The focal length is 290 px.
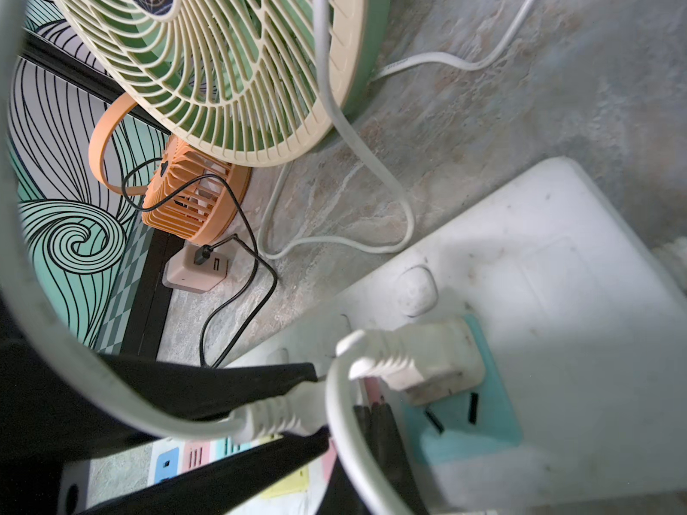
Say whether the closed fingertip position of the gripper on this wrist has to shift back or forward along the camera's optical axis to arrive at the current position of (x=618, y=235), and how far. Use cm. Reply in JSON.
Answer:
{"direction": "back", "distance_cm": 1.9}

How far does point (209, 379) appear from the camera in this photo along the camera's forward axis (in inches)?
3.94

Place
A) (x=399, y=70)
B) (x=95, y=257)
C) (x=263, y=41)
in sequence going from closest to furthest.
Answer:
(x=263, y=41) < (x=399, y=70) < (x=95, y=257)

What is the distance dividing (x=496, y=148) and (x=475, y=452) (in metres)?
0.12

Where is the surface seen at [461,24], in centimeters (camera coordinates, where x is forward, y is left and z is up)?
(17.3, -7.4, 13.6)

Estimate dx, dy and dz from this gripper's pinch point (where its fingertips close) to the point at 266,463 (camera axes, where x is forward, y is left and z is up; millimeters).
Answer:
(7, 34, -17)

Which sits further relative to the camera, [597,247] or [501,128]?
[501,128]

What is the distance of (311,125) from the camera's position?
18.3 cm

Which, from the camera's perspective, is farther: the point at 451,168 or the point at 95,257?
the point at 95,257

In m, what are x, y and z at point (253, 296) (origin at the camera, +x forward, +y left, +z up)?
(0.258, 0.076, -0.032)

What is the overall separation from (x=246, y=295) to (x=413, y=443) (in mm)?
205

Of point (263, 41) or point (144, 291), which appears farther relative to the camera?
point (144, 291)

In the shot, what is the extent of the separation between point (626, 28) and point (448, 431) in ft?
0.54

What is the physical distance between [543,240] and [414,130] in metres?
0.12

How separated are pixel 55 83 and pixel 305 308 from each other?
2.157ft

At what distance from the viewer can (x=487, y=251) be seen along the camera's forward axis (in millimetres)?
97

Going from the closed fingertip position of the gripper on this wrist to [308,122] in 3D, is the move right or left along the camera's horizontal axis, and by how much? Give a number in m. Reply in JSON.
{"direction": "left", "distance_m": 0.029}

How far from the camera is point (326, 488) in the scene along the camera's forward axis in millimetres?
64

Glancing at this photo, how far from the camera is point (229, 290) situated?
0.980 feet

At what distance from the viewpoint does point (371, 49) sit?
16.5 centimetres

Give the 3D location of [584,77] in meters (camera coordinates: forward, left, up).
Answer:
(0.113, -0.102, 0.071)

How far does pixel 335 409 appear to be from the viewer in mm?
71

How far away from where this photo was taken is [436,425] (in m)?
0.10

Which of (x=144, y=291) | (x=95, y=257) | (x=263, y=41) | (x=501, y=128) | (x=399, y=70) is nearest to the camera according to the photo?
(x=501, y=128)

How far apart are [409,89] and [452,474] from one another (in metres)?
0.20

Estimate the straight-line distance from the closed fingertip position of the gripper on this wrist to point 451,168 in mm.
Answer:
117

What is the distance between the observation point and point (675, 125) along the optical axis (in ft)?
0.29
